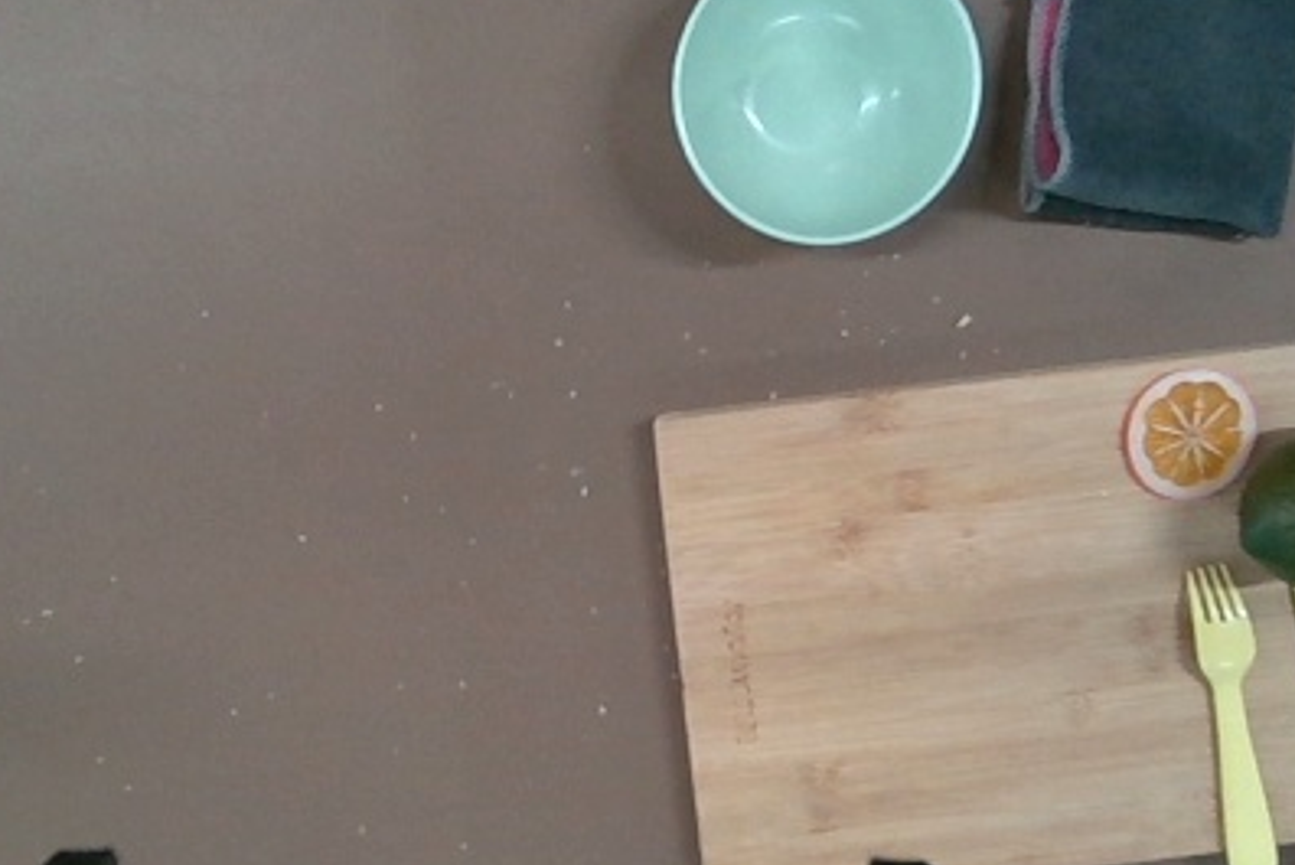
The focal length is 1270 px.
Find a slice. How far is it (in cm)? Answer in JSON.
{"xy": [1192, 422], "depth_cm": 55.0}
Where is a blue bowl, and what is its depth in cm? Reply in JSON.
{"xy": [830, 47], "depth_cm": 52.3}
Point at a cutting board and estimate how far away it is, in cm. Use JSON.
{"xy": [924, 579], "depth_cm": 56.8}
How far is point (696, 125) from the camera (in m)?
0.514
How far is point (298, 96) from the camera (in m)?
0.547
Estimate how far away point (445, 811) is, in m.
0.606
